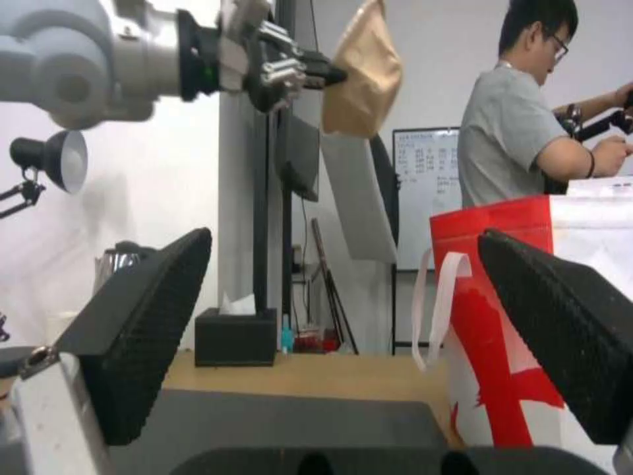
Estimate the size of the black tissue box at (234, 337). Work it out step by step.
Physical size: about 20.8 cm
Edges: (194, 337), (277, 337)
Size in the image = 277 - 194 = 83 px
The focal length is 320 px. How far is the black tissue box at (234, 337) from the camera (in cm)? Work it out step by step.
Distance = focal length * physical size / size in the image = 320 * 20.8 / 83 = 80.2 cm
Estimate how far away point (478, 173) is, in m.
1.136
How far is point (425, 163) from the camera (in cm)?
270.4
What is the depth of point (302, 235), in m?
3.150
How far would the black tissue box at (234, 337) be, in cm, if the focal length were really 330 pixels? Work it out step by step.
Distance = focal length * physical size / size in the image = 330 * 20.8 / 83 = 82.7 cm
